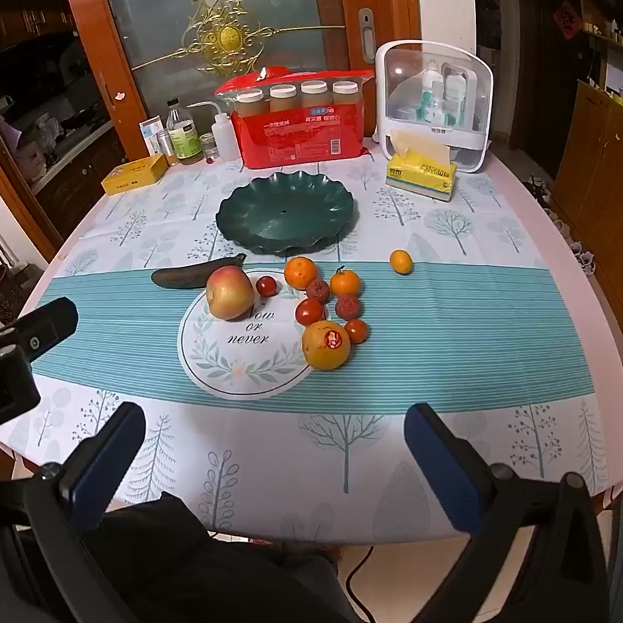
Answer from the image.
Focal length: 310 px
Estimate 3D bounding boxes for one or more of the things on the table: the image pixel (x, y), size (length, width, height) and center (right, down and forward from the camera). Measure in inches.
- red apple: [230, 292]; [2.2, 2.0, 2.3]; [-3.9, -0.6, 15.0] in

